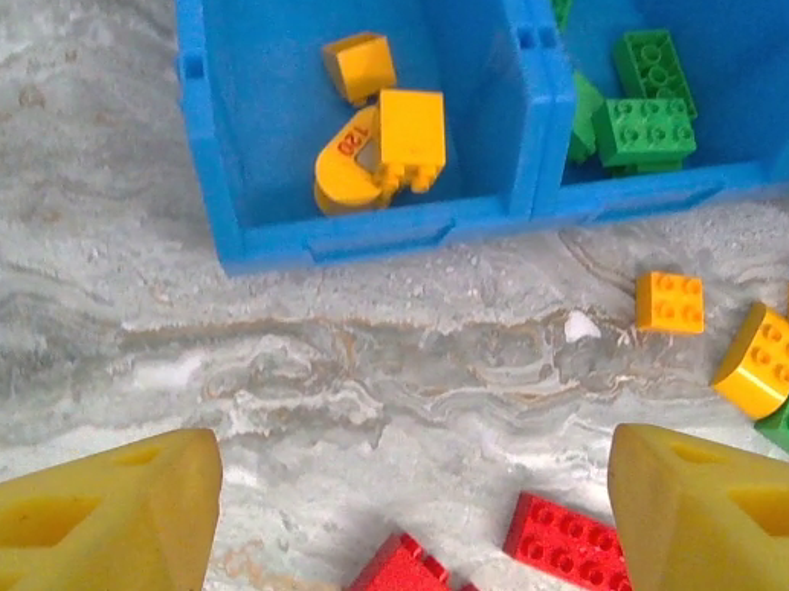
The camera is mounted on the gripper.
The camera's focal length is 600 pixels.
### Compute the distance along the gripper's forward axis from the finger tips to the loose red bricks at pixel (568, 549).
~13.0 cm.

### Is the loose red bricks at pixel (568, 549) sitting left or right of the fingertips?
Right.

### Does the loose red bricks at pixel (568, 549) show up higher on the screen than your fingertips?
No.

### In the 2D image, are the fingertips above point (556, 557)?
Yes.

